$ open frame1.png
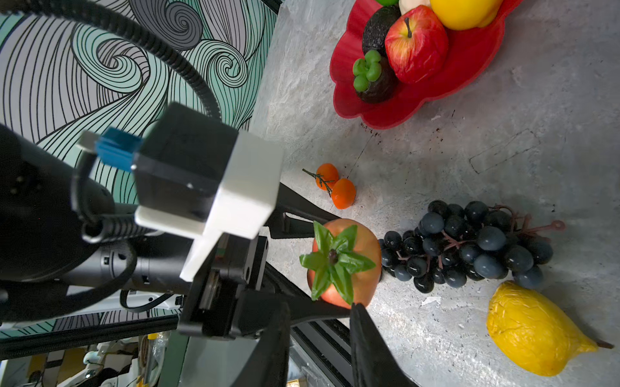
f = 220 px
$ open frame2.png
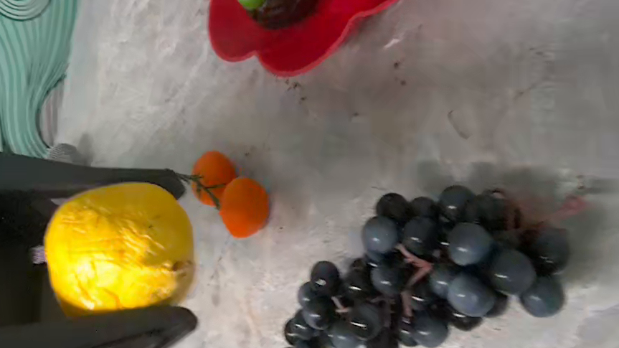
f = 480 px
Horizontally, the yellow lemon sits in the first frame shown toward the right.
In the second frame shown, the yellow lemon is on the left.
